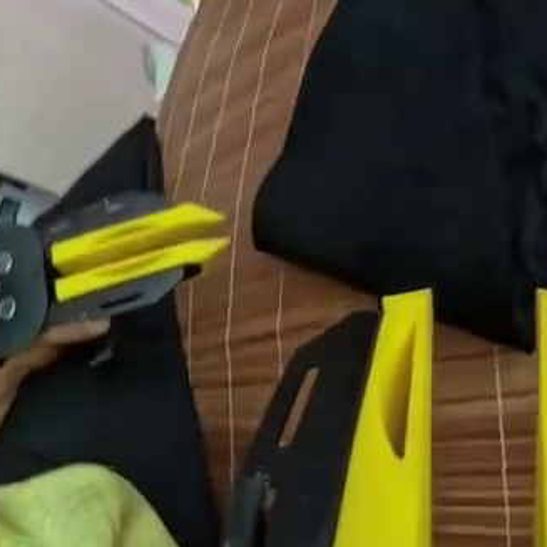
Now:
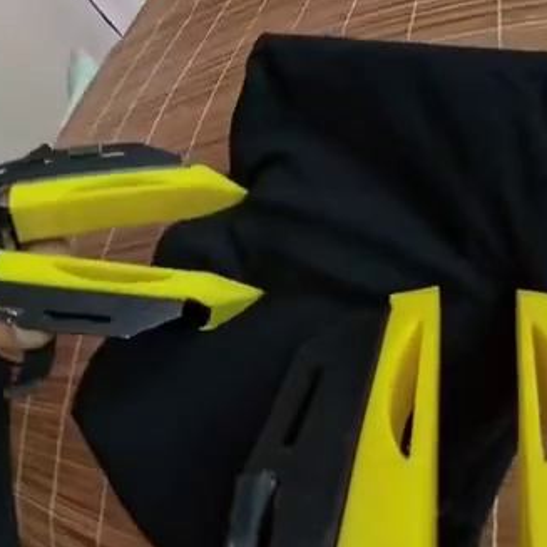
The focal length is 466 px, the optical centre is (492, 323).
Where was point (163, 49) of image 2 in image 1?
[245, 7]
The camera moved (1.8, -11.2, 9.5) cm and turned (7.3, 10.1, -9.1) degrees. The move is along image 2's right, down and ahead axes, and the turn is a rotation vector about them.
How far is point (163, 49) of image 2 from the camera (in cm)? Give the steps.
Match in image 1: (245, 7)
Lens distortion: too large to triangulate
Estimated depth ~ 40.3 cm
